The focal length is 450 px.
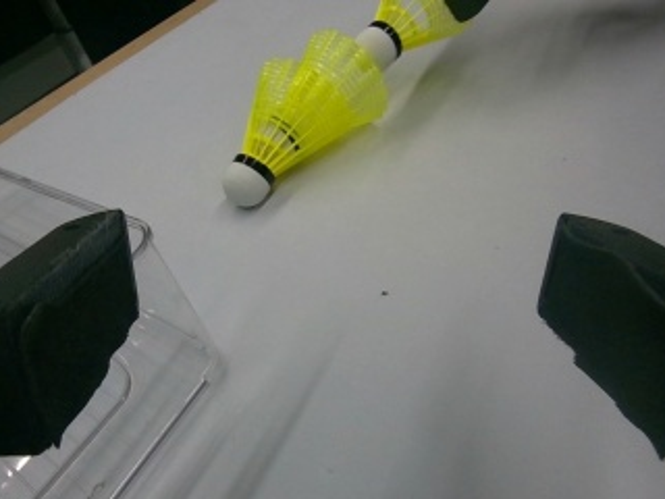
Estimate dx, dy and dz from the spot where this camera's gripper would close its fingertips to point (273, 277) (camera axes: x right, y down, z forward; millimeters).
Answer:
(-32, 7, 106)

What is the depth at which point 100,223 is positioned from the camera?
0.08 meters

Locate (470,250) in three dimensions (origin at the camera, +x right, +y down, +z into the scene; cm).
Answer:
(6.3, 0.0, 21.1)

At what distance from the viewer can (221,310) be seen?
20.9cm

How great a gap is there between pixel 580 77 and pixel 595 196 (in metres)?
0.12

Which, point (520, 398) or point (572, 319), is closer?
point (572, 319)

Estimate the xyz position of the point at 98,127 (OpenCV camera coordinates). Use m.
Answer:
(-0.202, -0.105, 0.374)

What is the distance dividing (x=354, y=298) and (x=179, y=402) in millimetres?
85

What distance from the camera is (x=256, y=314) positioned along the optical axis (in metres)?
0.20

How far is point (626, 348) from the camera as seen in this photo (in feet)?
0.25

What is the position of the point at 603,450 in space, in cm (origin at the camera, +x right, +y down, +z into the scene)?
(8.4, 6.3, 14.6)

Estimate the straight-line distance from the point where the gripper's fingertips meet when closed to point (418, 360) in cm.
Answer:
7.9

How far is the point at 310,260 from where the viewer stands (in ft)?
0.73

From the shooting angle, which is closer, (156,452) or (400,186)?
(156,452)

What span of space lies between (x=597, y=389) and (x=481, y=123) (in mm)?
175

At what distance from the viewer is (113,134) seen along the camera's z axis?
361 mm

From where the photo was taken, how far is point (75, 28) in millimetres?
1515

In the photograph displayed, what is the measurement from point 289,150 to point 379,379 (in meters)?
0.14

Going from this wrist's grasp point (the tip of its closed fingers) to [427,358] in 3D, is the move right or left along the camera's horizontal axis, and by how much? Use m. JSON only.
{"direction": "right", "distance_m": 0.033}

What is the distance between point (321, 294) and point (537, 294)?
0.298 feet

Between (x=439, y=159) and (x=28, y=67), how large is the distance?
1725 mm

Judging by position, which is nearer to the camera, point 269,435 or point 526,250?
point 269,435

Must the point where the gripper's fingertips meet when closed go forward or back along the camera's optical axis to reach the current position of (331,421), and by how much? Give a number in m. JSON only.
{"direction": "forward", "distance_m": 0.052}

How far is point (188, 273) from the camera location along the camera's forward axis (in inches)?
9.07

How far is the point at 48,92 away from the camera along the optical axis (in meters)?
1.54

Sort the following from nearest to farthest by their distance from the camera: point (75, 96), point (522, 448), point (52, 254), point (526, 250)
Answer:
point (52, 254), point (522, 448), point (526, 250), point (75, 96)

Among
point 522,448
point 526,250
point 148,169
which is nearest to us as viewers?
point 522,448
